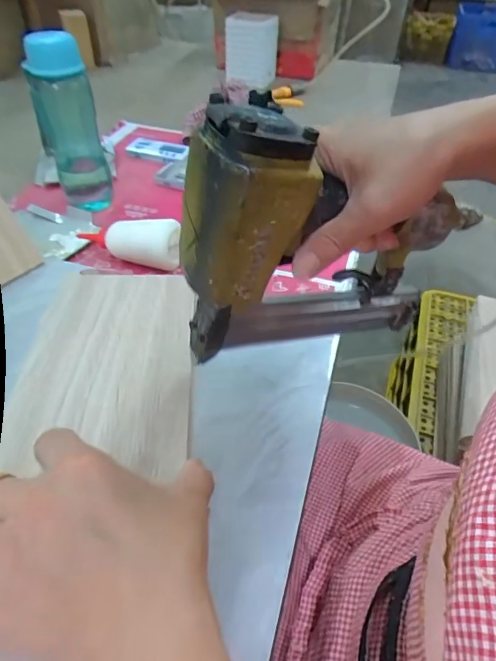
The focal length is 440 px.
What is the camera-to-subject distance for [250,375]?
1.390ft

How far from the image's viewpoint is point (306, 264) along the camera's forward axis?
27.0 cm

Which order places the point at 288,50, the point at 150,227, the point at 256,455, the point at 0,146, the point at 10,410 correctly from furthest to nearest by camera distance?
the point at 288,50
the point at 0,146
the point at 150,227
the point at 256,455
the point at 10,410

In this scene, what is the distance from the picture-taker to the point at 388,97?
1.329m

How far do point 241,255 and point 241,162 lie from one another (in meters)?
0.049

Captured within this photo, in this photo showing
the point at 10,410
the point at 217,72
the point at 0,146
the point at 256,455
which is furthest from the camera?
the point at 217,72

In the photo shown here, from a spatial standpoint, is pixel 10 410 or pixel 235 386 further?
pixel 235 386

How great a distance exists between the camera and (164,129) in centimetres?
93.5

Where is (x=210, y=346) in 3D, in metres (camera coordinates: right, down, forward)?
(-0.026, 0.011, 0.300)

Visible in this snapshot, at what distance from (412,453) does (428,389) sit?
499mm

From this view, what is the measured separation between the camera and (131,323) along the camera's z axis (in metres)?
0.365

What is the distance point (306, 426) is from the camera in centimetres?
41.6

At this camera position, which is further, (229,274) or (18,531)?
(229,274)

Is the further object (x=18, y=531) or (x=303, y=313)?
(x=303, y=313)

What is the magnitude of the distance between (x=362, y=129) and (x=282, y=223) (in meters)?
0.078

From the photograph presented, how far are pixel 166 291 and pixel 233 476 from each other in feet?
0.561

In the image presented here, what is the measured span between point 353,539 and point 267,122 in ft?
1.215

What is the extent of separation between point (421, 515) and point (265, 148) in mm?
319

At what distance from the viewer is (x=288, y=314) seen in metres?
0.324

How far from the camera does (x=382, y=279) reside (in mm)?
352

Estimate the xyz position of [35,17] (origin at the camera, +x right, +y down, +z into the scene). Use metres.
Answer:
(-0.581, -0.855, 1.200)

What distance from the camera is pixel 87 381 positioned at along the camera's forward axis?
0.318 m

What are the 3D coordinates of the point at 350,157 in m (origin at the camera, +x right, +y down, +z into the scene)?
(0.059, -0.100, 0.254)
